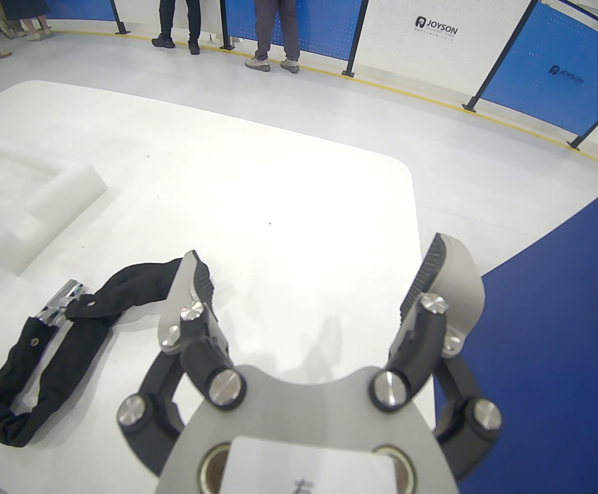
Of the point at (277, 40) and the point at (114, 224), the one nearer the lens is the point at (114, 224).
Of the point at (421, 76) and the point at (105, 83), the one nearer the lens is the point at (105, 83).
Of the point at (130, 214) and the point at (377, 82), the one nearer the lens is the point at (130, 214).
The vector from the point at (377, 82) to the point at (277, 40) has a length of 4 ft.
